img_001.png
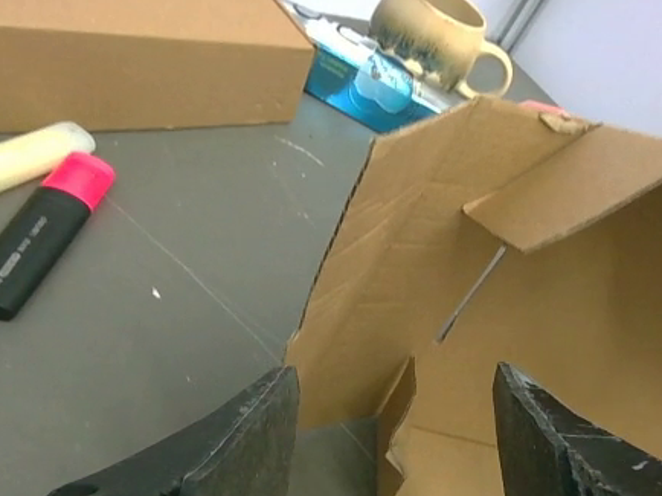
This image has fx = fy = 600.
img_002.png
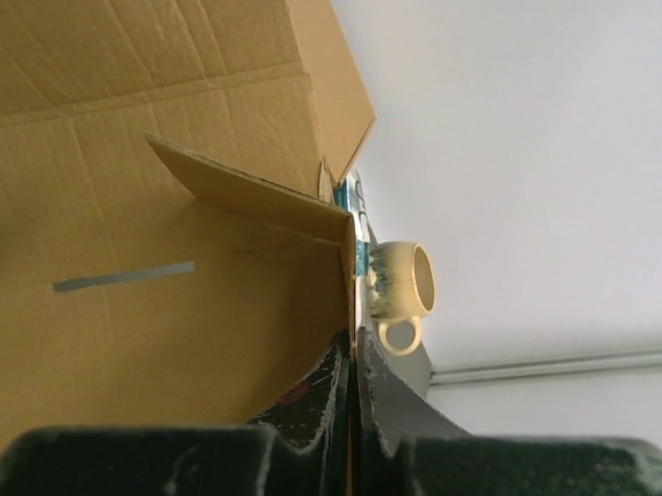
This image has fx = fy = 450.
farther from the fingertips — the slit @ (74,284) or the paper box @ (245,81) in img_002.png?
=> The slit.
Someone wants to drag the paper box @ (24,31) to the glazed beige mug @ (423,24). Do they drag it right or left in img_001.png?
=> Right.
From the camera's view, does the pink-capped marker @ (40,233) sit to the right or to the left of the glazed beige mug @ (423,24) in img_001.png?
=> Left.
